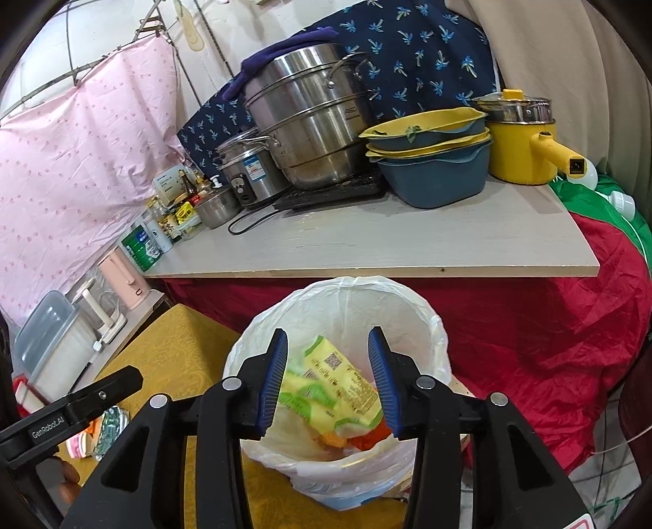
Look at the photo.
the counter at (367,240) depth estimate: 38.2 centimetres
the surface at (460,77) depth from viewpoint: 42.0 centimetres
depth gap the surface at (130,265) vs the surface at (179,384): 45.3 centimetres
the surface at (295,348) z distance from camera: 35.8 centimetres
